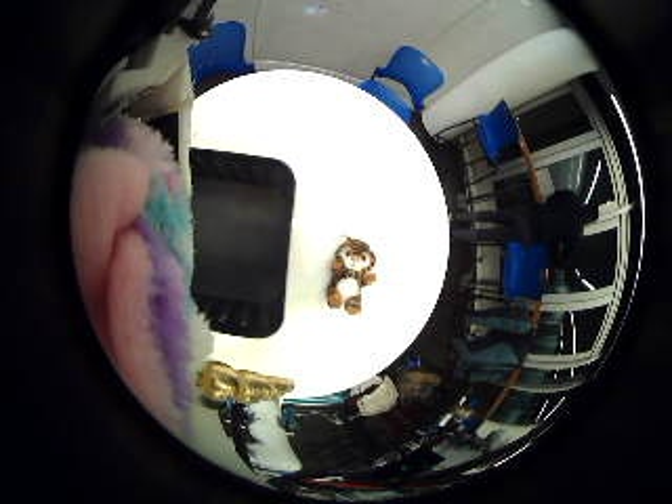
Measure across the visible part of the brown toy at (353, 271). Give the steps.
Physical size ~ 15.7 cm
Edges: (347, 311), (358, 240)
Apparent size = sqrt((358 - 347)**2 + (311 - 240)**2) = 72 px
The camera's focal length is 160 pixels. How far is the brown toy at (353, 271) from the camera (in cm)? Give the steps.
Depth = focal length * physical size / apparent size = 160 * 15.7 / 72 = 34.9 cm
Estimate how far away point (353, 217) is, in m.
0.419
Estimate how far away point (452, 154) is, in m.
2.099
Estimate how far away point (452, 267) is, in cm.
174.0
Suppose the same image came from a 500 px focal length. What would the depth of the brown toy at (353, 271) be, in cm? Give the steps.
Depth = focal length * physical size / apparent size = 500 * 15.7 / 72 = 109.0 cm
